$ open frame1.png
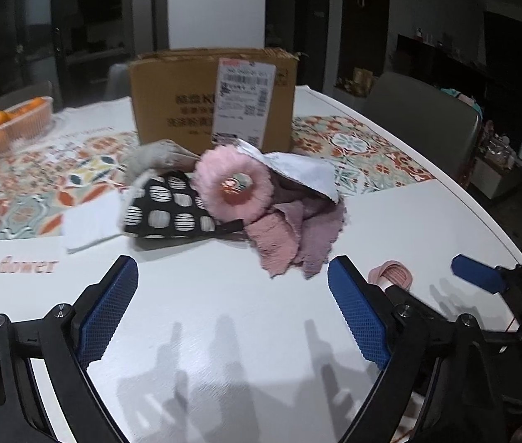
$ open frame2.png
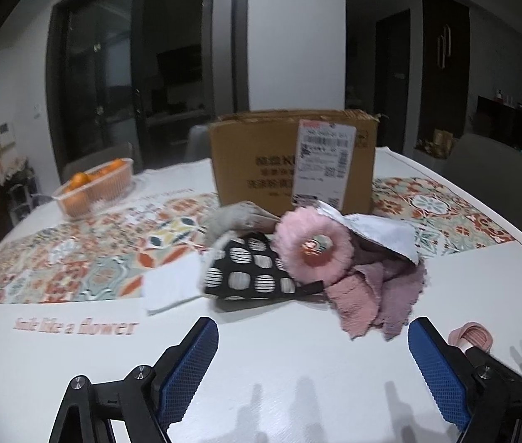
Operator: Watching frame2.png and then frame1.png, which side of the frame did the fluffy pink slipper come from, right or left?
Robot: Right
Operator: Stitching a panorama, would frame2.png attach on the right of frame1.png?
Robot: No
